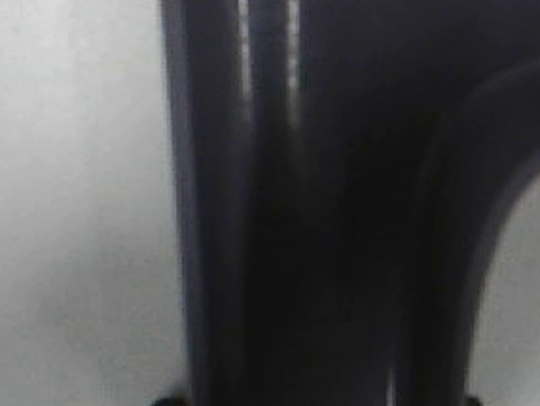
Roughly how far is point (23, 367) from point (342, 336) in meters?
0.041

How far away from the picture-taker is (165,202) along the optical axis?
11.4cm

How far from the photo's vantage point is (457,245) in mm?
123

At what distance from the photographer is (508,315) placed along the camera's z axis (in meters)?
0.122

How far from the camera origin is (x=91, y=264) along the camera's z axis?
11.5cm

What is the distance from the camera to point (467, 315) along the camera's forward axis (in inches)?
4.96

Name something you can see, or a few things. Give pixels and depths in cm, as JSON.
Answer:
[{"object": "handle", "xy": [311, 279], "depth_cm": 11.9}]

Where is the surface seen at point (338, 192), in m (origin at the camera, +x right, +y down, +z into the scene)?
(0.009, -0.001, 0.116)

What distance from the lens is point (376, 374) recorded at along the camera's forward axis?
12.4 cm

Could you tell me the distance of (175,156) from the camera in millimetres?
113

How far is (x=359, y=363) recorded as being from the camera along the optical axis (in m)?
0.123

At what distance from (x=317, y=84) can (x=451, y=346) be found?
0.137ft

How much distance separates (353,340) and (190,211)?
28mm

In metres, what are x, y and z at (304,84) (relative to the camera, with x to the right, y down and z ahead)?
(0.004, -0.014, 0.112)

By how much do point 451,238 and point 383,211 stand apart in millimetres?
11
